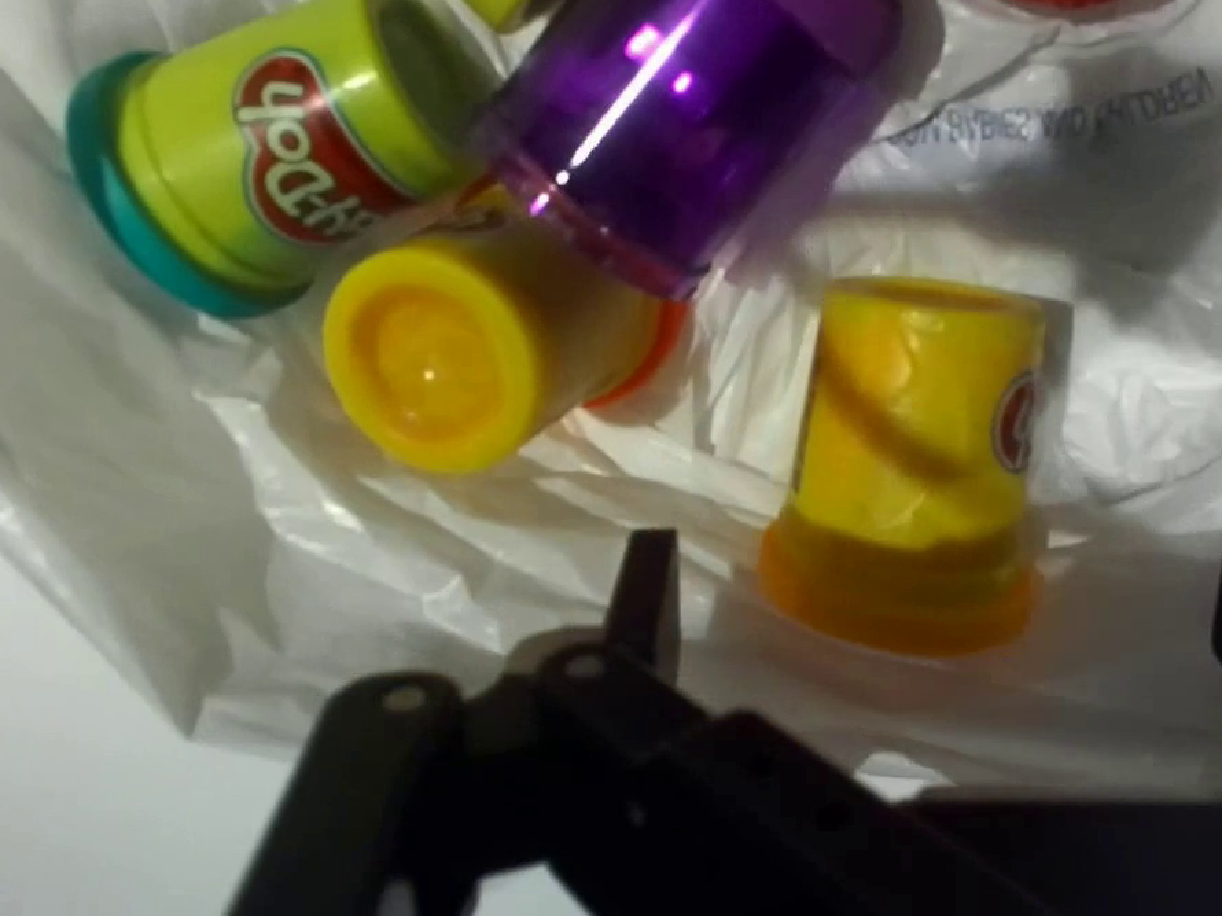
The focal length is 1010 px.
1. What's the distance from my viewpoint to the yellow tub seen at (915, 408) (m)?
Roughly 0.157 meters.
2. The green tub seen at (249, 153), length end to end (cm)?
My estimate is 6.4 centimeters.
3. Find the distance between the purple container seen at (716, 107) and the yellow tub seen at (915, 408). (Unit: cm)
Around 5.4 centimeters, point to point.
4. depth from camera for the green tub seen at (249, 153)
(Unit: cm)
That's 16.1 centimeters.
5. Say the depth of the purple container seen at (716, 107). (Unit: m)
It's about 0.143 meters away.
